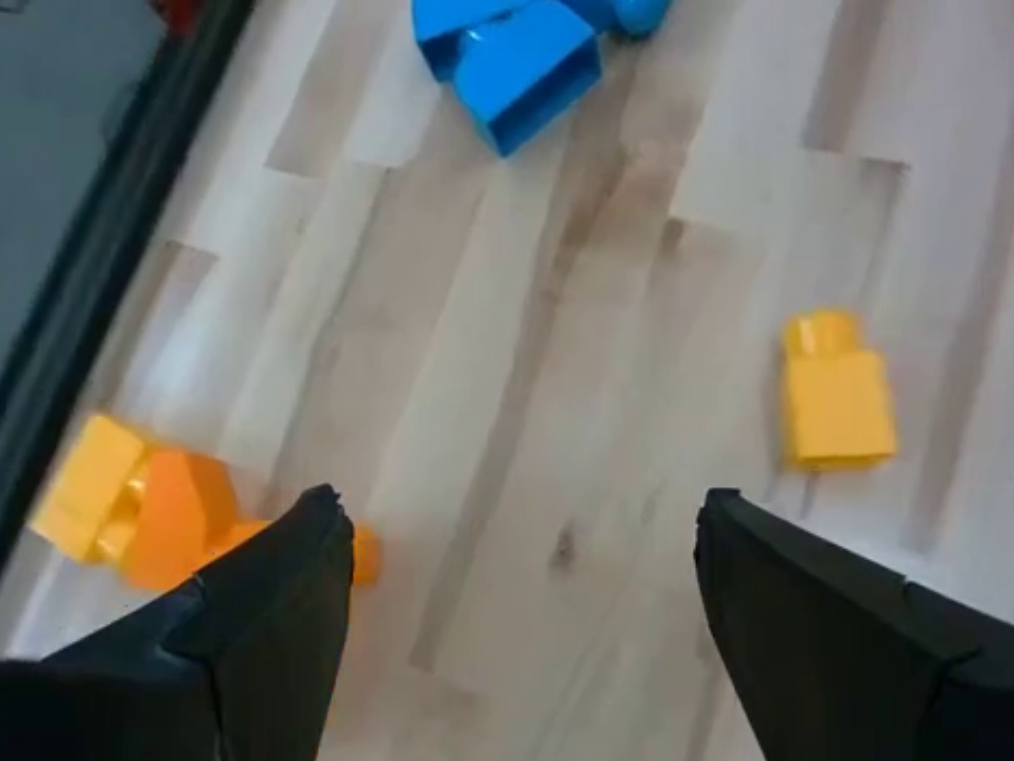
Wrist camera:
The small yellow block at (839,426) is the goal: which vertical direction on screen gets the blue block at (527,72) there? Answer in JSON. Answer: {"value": "down"}
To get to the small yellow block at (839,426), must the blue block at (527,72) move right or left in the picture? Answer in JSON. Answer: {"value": "right"}
